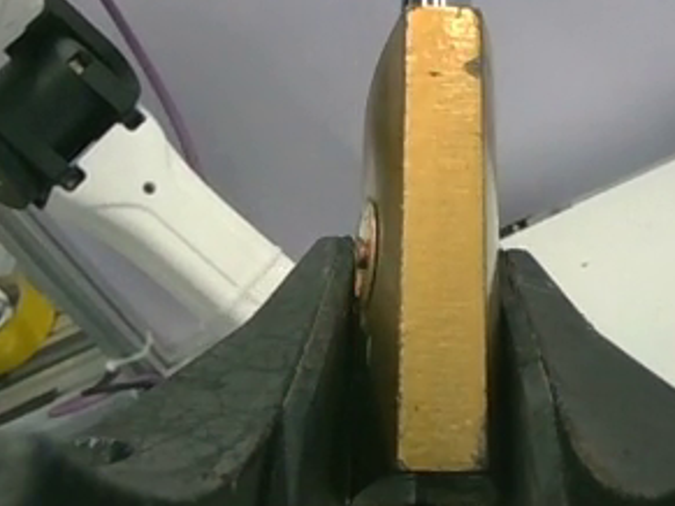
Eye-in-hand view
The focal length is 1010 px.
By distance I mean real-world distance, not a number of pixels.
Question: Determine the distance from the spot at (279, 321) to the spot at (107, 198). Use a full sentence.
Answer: From the spot at (279, 321) to the spot at (107, 198) it is 17in.

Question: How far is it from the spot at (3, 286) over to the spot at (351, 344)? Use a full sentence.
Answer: The spot at (351, 344) lies at a distance from the spot at (3, 286) of about 38in.

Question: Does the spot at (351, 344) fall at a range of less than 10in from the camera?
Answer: Yep

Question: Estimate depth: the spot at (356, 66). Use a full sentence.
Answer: The z-distance from the camera to the spot at (356, 66) is 31in.

